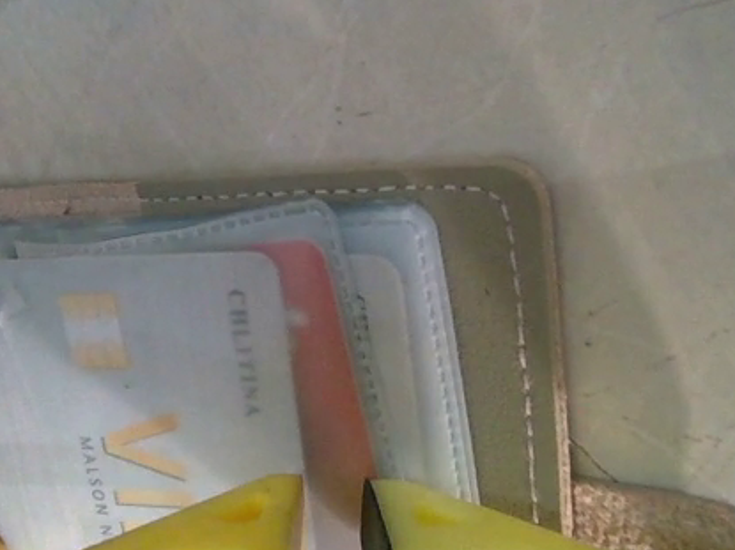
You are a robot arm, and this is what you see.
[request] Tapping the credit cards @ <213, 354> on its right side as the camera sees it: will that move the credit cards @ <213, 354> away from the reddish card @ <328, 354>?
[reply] Yes
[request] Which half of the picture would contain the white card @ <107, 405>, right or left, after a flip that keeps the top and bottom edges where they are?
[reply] Right
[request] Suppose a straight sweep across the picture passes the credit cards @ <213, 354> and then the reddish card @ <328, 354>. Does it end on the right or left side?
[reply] Right
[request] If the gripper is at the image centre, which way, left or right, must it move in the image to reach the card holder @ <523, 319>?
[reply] Right
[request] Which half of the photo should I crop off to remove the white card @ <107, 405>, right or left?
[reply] Left
